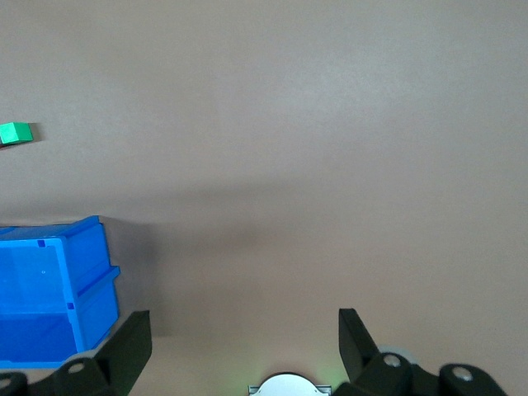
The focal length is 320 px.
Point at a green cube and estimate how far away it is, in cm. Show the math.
Location: (13, 132)
Opposite edges: (14, 122), (17, 143)
Size in the image = sqrt((17 - 14)^2 + (143 - 122)^2) = 21 px
Real size: about 3.9 cm
Distance = focal length * real size / size in the image = 320 * 3.9 / 21 = 59.4 cm
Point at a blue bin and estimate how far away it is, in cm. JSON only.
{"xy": [59, 313], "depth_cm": 71.9}
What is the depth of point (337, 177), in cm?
60.9
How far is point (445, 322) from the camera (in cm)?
65.3
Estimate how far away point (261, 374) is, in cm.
72.1
